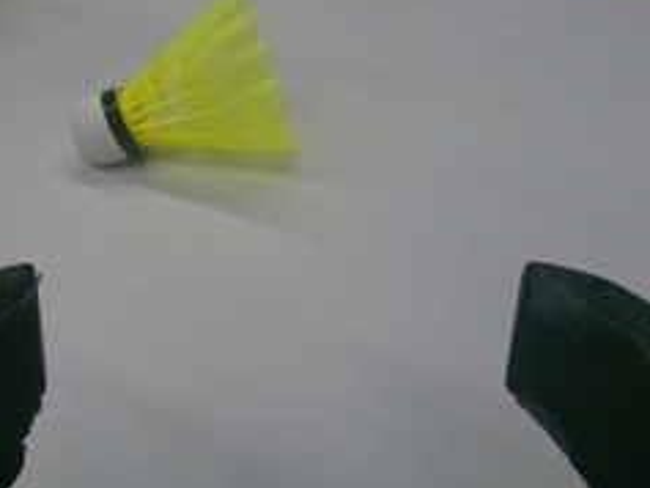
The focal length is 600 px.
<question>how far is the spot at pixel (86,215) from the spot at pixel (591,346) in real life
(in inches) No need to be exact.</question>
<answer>roughly 7 in</answer>
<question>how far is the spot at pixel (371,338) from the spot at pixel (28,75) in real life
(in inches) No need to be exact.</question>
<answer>roughly 9 in</answer>
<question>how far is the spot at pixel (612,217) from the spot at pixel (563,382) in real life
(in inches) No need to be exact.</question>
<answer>roughly 6 in</answer>
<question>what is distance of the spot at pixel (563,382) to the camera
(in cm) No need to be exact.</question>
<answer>9 cm from the camera.</answer>
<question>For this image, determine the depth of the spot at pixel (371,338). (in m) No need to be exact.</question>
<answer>0.17 m or so.</answer>
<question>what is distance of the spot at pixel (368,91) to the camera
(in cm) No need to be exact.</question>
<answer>Somewhere near 27 cm.</answer>
